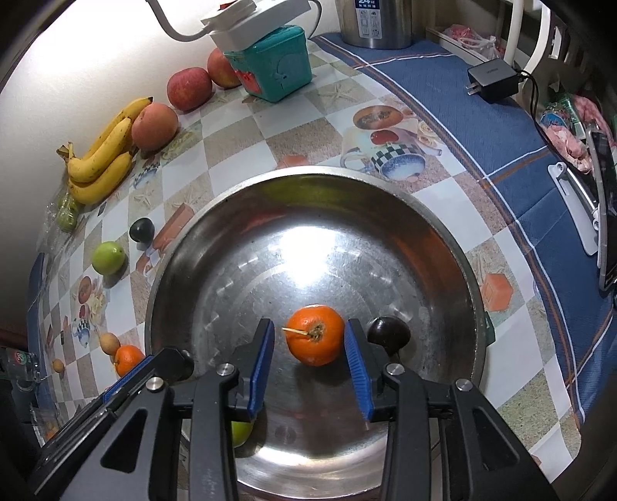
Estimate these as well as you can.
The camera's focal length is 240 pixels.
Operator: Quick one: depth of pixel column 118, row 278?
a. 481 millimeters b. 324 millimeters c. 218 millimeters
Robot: c
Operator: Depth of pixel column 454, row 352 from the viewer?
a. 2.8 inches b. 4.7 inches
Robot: b
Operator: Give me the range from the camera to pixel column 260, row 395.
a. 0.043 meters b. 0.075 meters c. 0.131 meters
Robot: b
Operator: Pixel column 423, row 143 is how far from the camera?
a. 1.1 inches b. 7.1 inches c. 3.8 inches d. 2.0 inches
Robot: b
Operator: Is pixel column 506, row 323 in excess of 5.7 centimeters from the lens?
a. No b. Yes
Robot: b
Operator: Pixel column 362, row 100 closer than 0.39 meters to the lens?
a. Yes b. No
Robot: a
